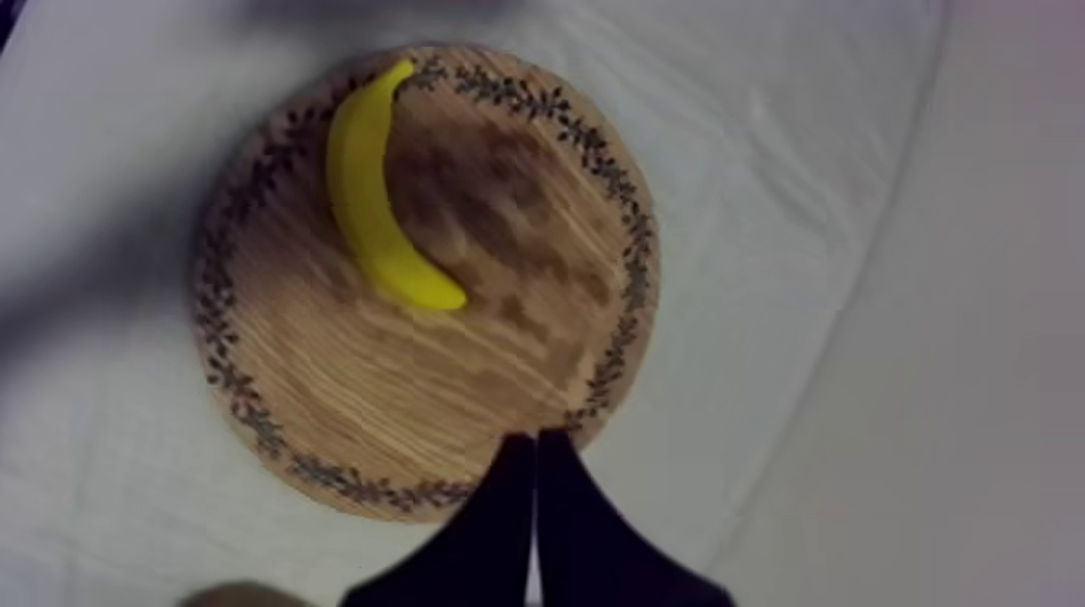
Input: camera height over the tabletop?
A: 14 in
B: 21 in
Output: A
